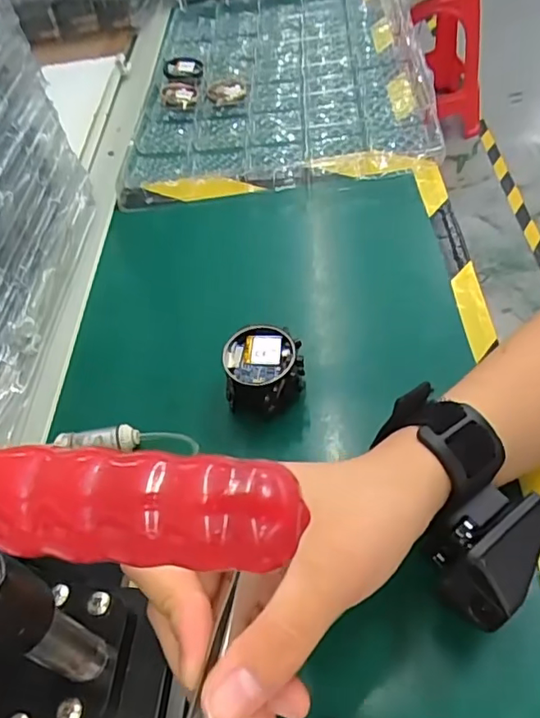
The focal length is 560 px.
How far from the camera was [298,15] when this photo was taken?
754 millimetres

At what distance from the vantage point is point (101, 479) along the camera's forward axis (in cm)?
8.9

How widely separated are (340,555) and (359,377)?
1.337 ft

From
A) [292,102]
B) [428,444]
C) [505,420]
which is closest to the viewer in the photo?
[428,444]

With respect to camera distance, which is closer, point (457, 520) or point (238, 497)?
point (238, 497)

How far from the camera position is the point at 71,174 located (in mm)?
486

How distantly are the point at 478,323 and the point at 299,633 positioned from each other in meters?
0.274

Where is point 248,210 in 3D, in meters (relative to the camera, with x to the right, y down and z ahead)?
(-0.020, -0.138, 0.520)

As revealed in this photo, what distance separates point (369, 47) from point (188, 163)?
0.929ft

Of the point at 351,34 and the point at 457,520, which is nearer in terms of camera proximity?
the point at 457,520

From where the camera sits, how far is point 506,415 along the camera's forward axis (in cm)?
25.7

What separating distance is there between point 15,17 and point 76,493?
448 millimetres

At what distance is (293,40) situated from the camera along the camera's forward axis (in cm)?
72.1

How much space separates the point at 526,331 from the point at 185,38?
26.86 inches

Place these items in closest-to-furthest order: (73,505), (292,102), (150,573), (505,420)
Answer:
(73,505), (150,573), (505,420), (292,102)

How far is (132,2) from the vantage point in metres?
0.804

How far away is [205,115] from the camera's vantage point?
61.6cm

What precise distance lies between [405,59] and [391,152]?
0.613 ft

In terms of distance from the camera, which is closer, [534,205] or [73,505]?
[73,505]

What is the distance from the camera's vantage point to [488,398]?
260 mm

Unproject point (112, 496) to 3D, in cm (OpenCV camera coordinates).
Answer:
(-2.5, 2.2, 8.8)

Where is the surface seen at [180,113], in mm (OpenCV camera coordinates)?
(-100, -274, 627)

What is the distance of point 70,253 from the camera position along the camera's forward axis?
46.7 centimetres
